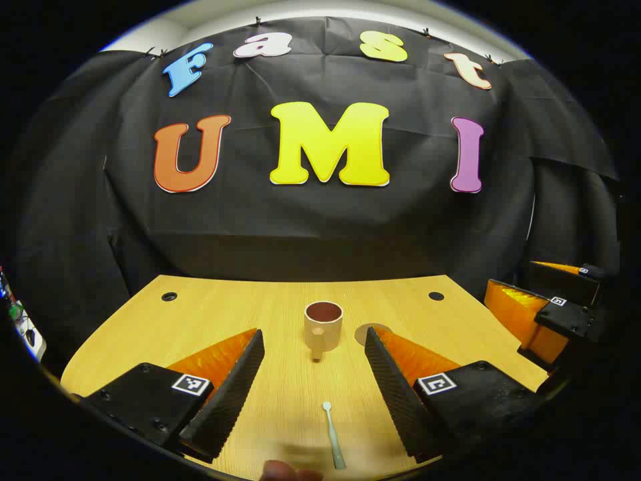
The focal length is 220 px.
- distance camera to the wooden desktop near (267, 314): 42.6 cm
- camera distance point (343, 258) minus the coaster near (360, 335): 24.6 cm
- distance the cup near (322, 327) to the coaster near (360, 335): 11.7 cm
- camera depth of the cup near (322, 327): 29.8 cm
- camera-to-point (431, 357) distance: 9.3 cm
- d_depth(point (202, 99), point (376, 343)): 40.7 cm
- the wooden desktop near (267, 314) ↔ point (463, 254) distance: 62.9 cm
